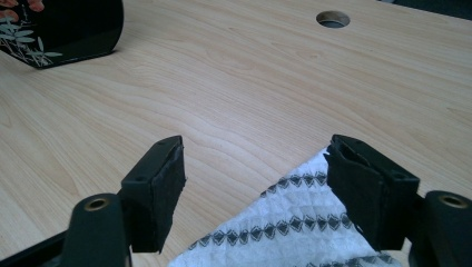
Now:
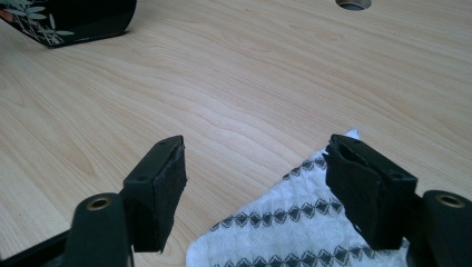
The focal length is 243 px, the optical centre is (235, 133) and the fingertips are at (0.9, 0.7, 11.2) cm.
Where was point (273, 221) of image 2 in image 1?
[249, 239]
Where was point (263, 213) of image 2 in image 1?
[240, 230]
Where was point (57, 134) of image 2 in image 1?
[42, 154]
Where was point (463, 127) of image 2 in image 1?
[434, 141]
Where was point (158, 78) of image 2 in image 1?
[143, 97]
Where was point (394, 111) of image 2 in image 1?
[370, 127]
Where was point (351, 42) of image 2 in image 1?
[330, 59]
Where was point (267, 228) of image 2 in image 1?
[244, 245]
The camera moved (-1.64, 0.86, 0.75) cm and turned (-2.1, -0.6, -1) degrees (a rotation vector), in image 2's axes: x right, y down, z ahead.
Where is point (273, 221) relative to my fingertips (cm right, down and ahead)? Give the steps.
Same point in image 1: (249, 239)
Lens distortion: small
Corrected for the turn = (249, 239) rotated by (2.1, 0.6, 1) degrees = (250, 229)
Disparity in x = 250 - 273 = -23 px
Pixels from centre = 250 - 235 = 15 px
Depth = (focal length * move right - pixels from centre * move ahead) / disparity = (243 * (-1.64) - 15 * 0.75) / (-23) = (-398.52 - 11.25) / (-23) = -409.77 / (-23) = 17.8 cm
Right of the camera = (x - centre x) * depth / focal length = (273 - 235) * 17.8 / 243 = 2.8 cm
Down from the camera = (y - centre y) * depth / focal length = (221 - 133) * 17.8 / 243 = 6.4 cm
From the fingertips = (right, down, depth) - fingertips = (2.8, 6.4, 17.8) - (0.9, 0.7, 11.2) = (1.9, 5.7, 6.6) cm
Would the fingertips close on that exact spot? no
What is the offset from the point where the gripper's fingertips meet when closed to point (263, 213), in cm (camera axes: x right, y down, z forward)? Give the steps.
Same point in image 1: (240, 230)
Lens distortion: small
Corrected for the turn = (240, 230) rotated by (2.1, 0.6, 1) degrees = (241, 220)
Disparity in x = 241 - 263 = -22 px
Pixels from centre = 241 - 235 = 6 px
Depth = (focal length * move right - pixels from centre * move ahead) / disparity = (243 * (-1.64) - 6 * 0.75) / (-22) = (-398.52 - 4.5) / (-22) = -403.02 / (-22) = 18.3 cm
Right of the camera = (x - centre x) * depth / focal length = (263 - 235) * 18.3 / 243 = 2.1 cm
Down from the camera = (y - centre y) * depth / focal length = (213 - 133) * 18.3 / 243 = 6.0 cm
From the fingertips = (right, down, depth) - fingertips = (2.1, 6.0, 18.3) - (0.9, 0.7, 11.2) = (1.2, 5.3, 7.1) cm
Would the fingertips close on that exact spot? no
